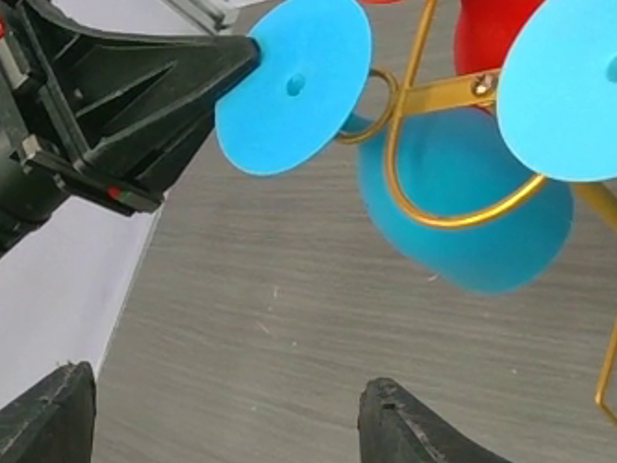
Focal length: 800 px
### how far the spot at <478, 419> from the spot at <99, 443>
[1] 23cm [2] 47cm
2

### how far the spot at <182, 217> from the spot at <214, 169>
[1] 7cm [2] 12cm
1

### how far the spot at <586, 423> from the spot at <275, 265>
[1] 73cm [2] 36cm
2

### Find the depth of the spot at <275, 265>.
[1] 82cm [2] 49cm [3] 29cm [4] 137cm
1

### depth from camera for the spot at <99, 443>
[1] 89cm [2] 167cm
1

